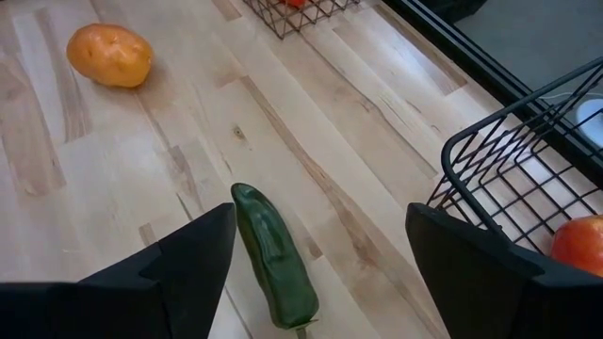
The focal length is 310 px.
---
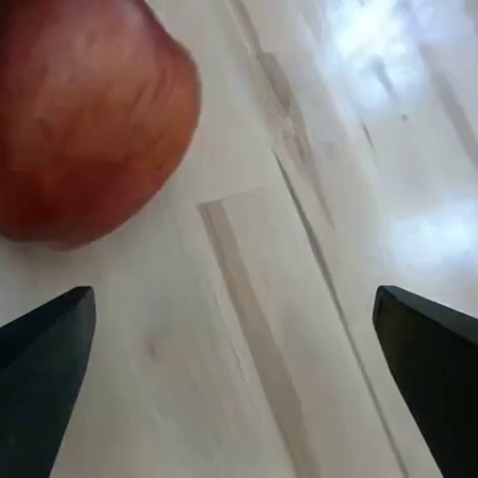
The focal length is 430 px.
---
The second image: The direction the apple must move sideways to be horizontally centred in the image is right.
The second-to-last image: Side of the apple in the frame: right.
